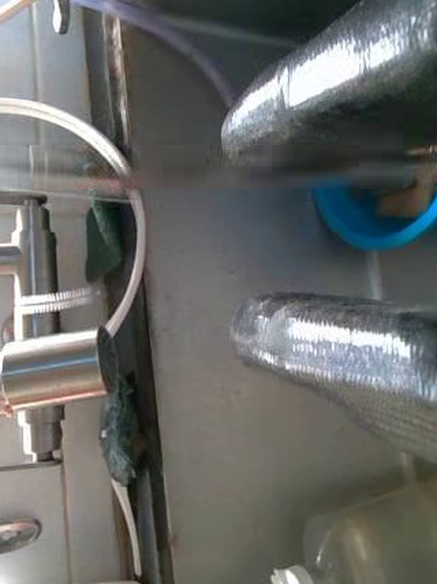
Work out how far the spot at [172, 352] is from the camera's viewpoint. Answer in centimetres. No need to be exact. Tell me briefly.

39 cm.

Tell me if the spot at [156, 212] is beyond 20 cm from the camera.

Yep.

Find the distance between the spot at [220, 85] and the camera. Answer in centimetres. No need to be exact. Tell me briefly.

45 cm.

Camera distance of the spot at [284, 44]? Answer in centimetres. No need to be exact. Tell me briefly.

Somewhere near 47 cm.

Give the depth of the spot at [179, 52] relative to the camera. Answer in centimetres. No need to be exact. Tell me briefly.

The camera is 43 cm from the spot at [179, 52].

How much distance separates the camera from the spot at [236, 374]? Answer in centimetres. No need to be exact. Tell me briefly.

Close to 41 cm.

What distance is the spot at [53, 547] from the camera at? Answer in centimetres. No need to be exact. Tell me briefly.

The spot at [53, 547] sits about 40 cm away.

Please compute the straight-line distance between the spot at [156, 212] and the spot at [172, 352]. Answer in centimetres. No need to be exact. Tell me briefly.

Somewhere around 10 cm.

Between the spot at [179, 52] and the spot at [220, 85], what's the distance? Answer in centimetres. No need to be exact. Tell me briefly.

Estimated: 4 cm.

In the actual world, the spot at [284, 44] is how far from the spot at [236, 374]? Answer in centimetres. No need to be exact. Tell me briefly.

~29 cm

